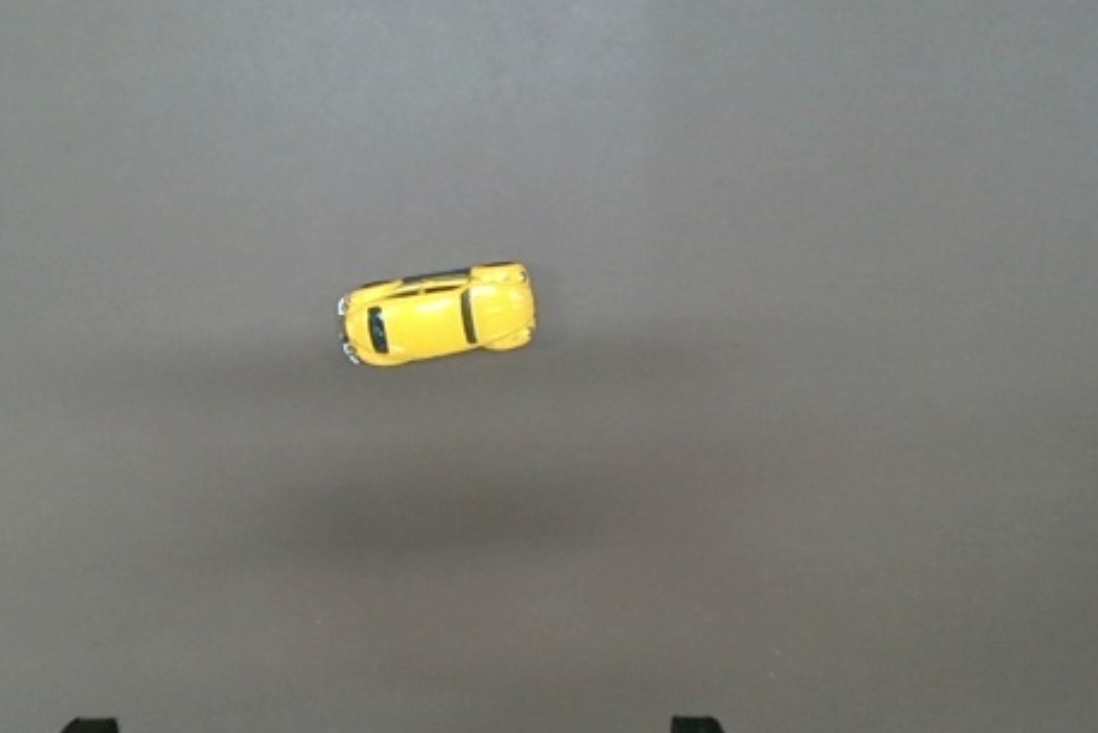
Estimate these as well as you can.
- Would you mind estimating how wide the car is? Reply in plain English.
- The width across the car works out to 4.7 centimetres.
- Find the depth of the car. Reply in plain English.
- The range from the camera to the car is 50.3 centimetres.
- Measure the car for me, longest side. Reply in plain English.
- End to end, the car spans about 10.7 centimetres.
